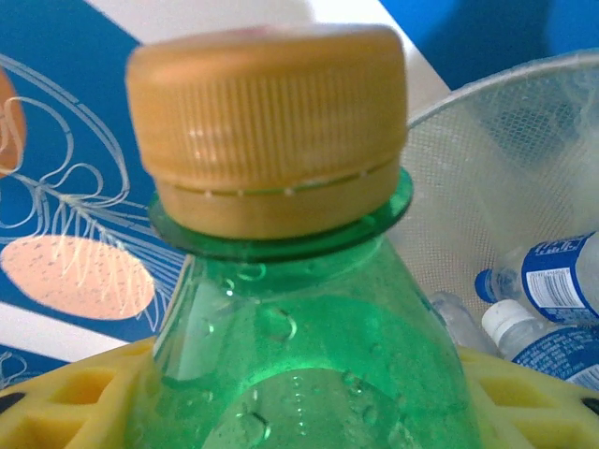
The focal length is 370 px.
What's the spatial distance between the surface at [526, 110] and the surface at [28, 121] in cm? 34.4cm
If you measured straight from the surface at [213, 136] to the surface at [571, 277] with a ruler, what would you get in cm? 23.8cm
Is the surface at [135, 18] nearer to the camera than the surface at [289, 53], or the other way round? The surface at [289, 53]
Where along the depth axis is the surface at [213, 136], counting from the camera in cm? 5.7cm
